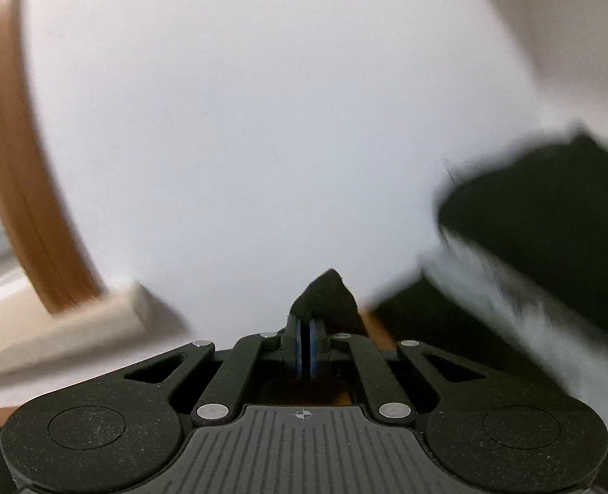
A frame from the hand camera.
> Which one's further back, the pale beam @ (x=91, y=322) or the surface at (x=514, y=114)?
The surface at (x=514, y=114)
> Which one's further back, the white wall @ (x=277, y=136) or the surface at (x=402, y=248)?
The surface at (x=402, y=248)
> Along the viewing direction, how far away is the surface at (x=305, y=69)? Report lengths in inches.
~9.0 in
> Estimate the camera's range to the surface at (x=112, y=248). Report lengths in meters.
~0.230 m
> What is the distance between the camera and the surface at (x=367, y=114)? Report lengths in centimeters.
~25.9 cm
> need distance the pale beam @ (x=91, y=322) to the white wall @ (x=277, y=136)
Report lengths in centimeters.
~22.1 cm
